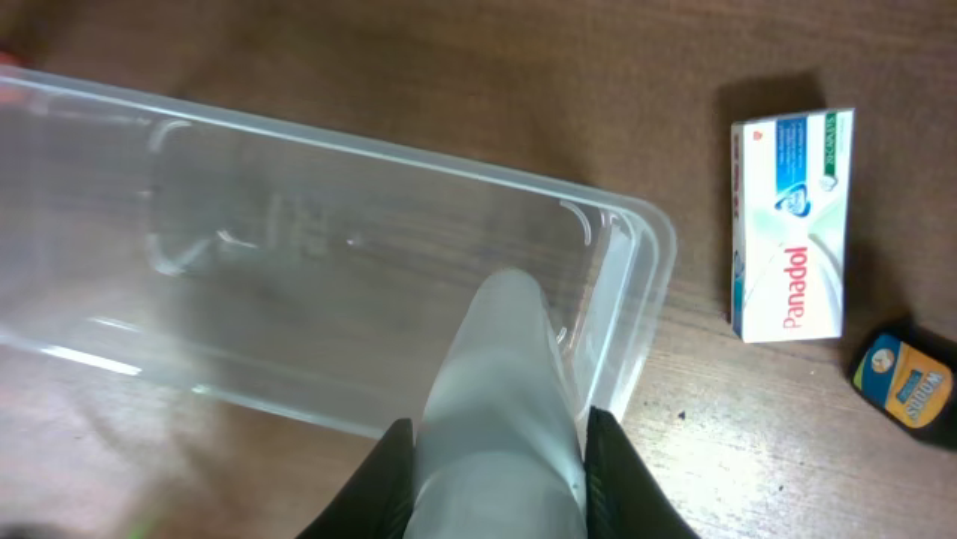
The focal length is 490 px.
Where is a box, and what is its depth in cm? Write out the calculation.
Pixel: (788, 148)
Edges: (792, 116), (792, 339)
Apparent size = 339 - 116 = 223 px
Physical size: about 12.1 cm
Distance = focal length * physical size / apparent size = 490 * 12.1 / 223 = 26.6 cm
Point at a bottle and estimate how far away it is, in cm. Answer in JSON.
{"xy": [905, 361], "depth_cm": 25.7}
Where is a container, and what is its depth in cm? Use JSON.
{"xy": [250, 256], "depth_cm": 32.3}
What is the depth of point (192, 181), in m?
0.32
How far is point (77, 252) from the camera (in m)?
0.34
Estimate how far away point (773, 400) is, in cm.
30.7
